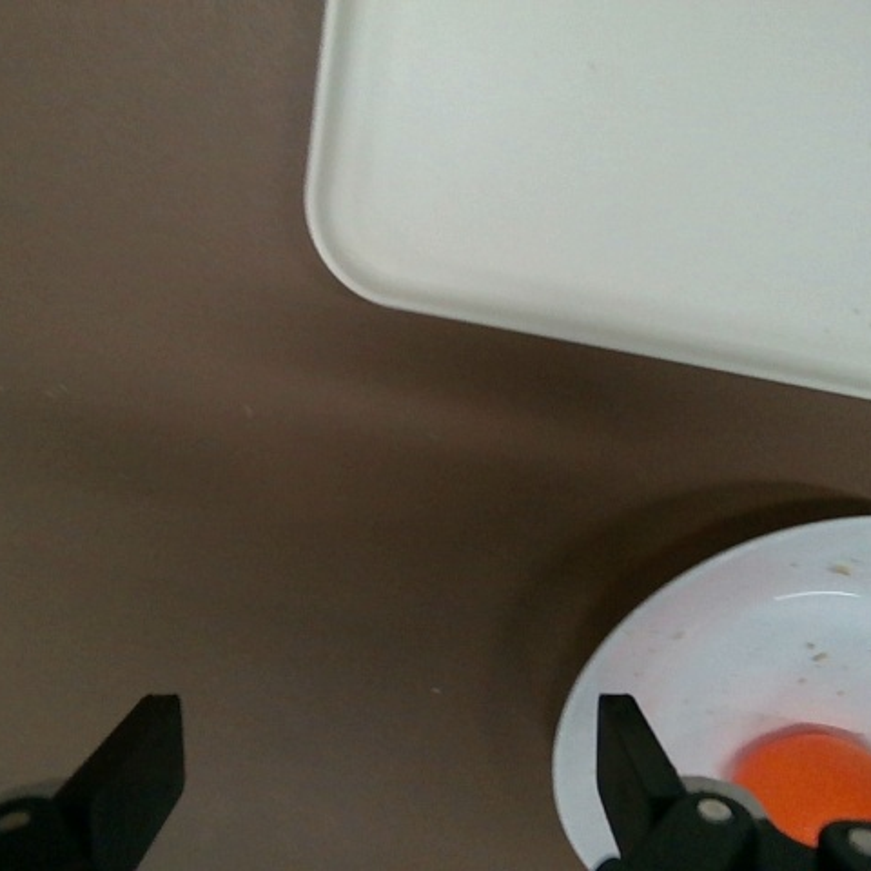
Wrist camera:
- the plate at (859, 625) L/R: Right.
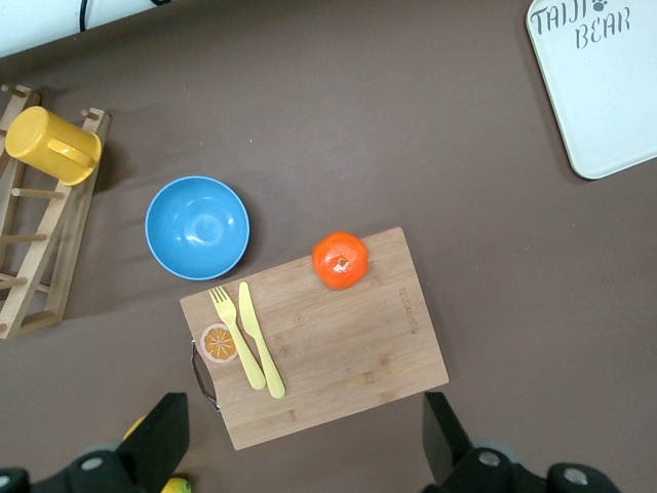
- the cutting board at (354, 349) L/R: Right.
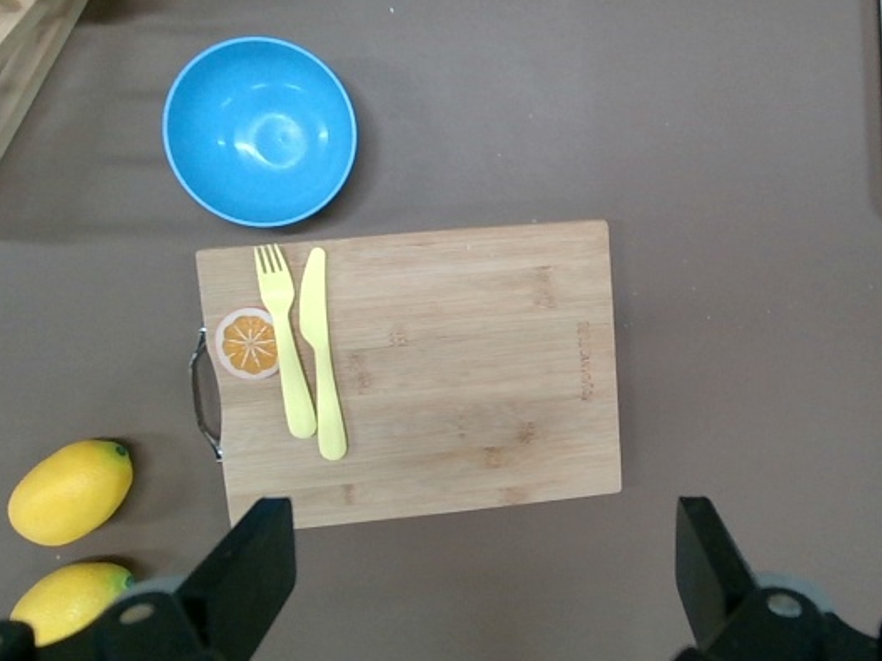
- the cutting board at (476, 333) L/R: Left.
